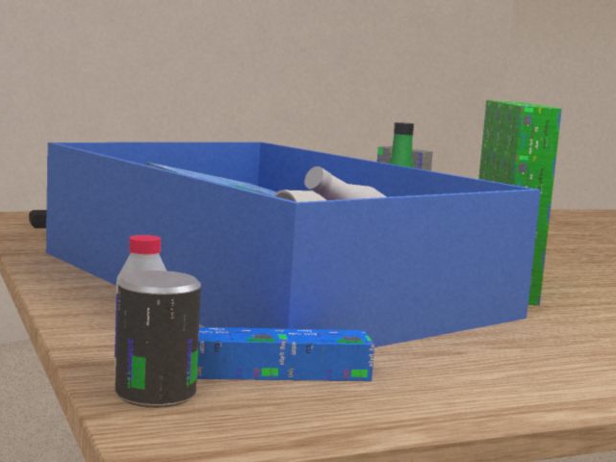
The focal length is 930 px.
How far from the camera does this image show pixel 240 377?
91.1 cm

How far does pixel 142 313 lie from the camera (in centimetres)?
80.5

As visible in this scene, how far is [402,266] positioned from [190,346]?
12.44 inches

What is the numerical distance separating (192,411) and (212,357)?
0.09 meters

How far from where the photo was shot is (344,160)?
1.47m

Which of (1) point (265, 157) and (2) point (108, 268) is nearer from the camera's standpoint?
(2) point (108, 268)

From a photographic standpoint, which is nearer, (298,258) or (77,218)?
(298,258)

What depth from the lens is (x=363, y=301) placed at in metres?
1.02

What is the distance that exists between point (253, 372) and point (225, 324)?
5.78 inches

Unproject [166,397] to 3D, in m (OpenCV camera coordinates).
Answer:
(-0.125, 0.147, 0.821)

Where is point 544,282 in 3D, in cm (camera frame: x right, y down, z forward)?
(36.6, 8.0, 144.6)

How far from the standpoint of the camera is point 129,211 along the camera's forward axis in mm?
1207

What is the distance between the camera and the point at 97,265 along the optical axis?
1.29 metres

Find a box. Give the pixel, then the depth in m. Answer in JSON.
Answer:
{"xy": [284, 354], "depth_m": 0.914}

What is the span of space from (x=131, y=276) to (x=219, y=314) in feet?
0.77

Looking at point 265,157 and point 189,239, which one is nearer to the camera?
point 189,239

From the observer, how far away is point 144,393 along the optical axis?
2.681 ft

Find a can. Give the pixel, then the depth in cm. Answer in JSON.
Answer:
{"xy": [157, 338], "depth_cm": 80.9}

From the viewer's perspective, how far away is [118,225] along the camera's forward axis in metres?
1.23
